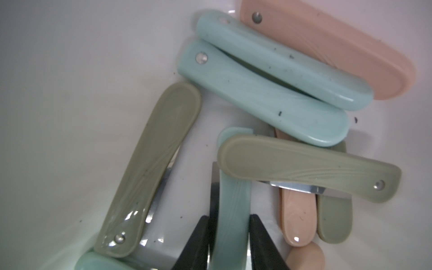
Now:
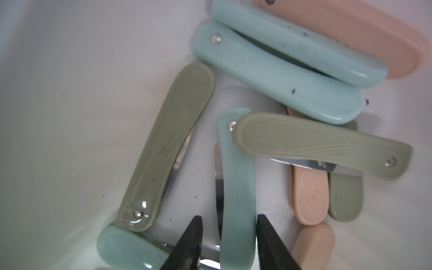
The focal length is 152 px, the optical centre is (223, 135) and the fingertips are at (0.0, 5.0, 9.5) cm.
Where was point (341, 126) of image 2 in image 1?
[329, 148]
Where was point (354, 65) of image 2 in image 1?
[340, 89]
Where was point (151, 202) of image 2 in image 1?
[134, 225]
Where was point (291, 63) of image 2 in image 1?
[279, 84]
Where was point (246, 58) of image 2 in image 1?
[232, 79]
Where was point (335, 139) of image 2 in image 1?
[322, 162]
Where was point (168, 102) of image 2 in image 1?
[152, 122]
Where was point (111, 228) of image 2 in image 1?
[89, 254]
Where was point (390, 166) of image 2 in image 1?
[378, 189]
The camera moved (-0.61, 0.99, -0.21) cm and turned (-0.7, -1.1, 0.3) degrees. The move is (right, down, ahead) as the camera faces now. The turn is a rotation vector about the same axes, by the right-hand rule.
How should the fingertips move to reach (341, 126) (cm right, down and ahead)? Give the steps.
Match in image 1: (329, 148)
Lens distortion: small
Without the rotation = (329, 148) rotated by (0.7, 1.1, -0.3) degrees = (333, 146)
Parallax in y = 146 − 126 = 20 px
Pixels from centre = 146 − 135 = 11 px
Depth = (focal length × move down − pixels from centre × move ahead) / parallax = (152 × 0.99 − 11 × (-0.21)) / 20 = (150.48 − (-2.31)) / 20 = 152.79 / 20 = 7.6 cm
Right of the camera = (x − centre x) × depth / focal length = (341 − 223) × 7.6 / 152 = 5.9 cm
Down from the camera = (y − centre y) × depth / focal length = (126 − 135) × 7.6 / 152 = -0.4 cm
From the fingertips = (right, down, depth) − fingertips = (5.9, -0.4, 7.6) − (0.0, 5.0, 9.5) = (5.9, -5.4, -1.9) cm
Would closing now pinch that exact spot? no
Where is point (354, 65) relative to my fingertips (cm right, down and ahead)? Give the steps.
Match in image 1: (340, 89)
Lens distortion: small
Without the rotation = (340, 89) rotated by (0.7, 1.1, -0.3) degrees = (345, 86)
Parallax in y = 86 − 65 = 21 px
Pixels from centre = 86 − 135 = -49 px
Depth = (focal length × move down − pixels from centre × move ahead) / parallax = (152 × 0.99 − (-49) × (-0.21)) / 21 = (150.48 − 10.29) / 21 = 140.19 / 21 = 6.7 cm
Right of the camera ≈ 5.8 cm
Down from the camera ≈ -2.9 cm
From the fingertips = (right, down, depth) − fingertips = (5.8, -2.9, 6.7) − (0.0, 5.0, 9.5) = (5.8, -7.9, -2.8) cm
Would closing now pinch that exact spot? no
